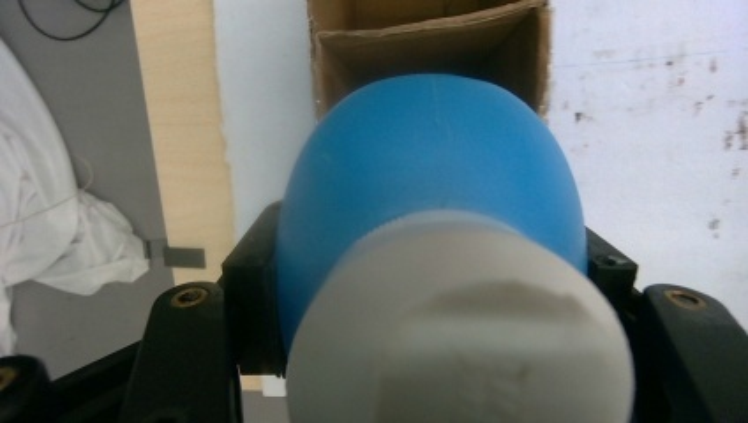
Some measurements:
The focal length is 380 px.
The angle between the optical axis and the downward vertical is 15°.
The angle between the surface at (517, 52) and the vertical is 7°.
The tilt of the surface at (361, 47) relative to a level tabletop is 87°.
